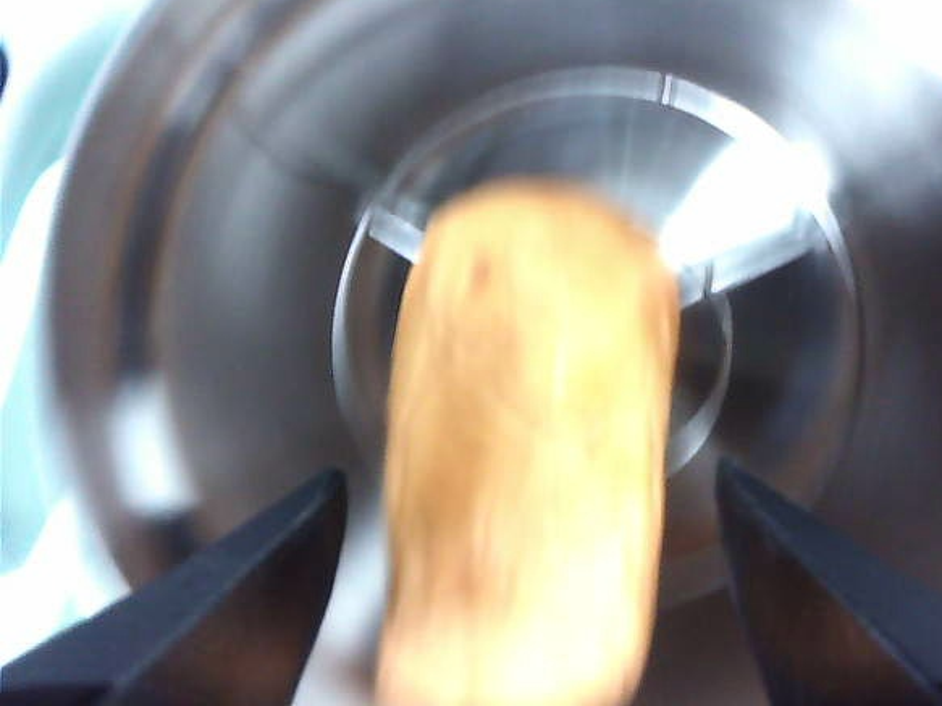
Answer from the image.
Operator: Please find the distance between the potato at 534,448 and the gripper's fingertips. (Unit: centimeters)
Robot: About 2.1 cm
